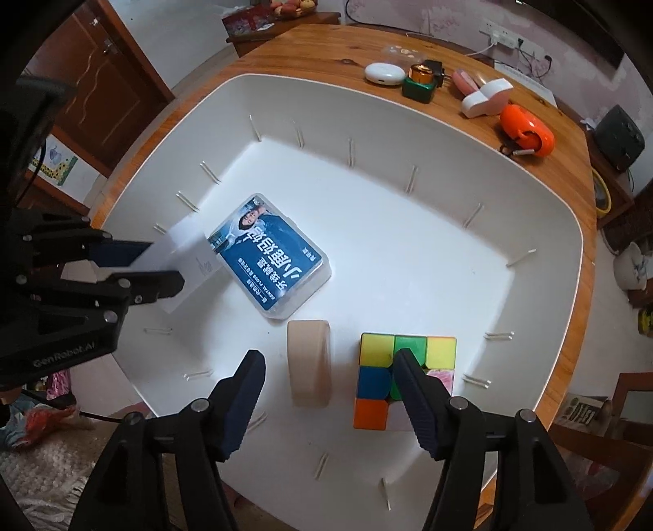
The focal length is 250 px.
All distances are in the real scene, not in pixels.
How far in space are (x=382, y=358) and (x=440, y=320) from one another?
3.02 inches

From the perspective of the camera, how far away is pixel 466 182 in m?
0.150

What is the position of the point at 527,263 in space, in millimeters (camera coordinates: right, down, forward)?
(156, -20, 155)

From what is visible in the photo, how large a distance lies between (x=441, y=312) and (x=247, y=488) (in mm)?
174

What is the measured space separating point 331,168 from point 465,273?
0.150 m

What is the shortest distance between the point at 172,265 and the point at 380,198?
0.169 metres

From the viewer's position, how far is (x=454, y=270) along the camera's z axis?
7.25 inches

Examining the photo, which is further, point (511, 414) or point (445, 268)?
point (445, 268)

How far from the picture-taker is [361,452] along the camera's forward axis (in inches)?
6.38

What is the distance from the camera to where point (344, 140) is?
186 mm

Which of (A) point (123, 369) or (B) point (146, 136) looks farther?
(B) point (146, 136)

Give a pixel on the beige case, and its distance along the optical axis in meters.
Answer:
(308, 361), 0.144 meters

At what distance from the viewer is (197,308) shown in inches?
7.92

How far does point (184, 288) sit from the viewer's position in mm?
148

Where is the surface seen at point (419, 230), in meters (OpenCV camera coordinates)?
(0.073, -0.048, 0.195)

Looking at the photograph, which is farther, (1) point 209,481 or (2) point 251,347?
(2) point 251,347

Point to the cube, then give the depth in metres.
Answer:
[375,382], 0.124 metres

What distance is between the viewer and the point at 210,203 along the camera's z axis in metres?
0.224

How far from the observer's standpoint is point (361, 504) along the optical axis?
0.122m
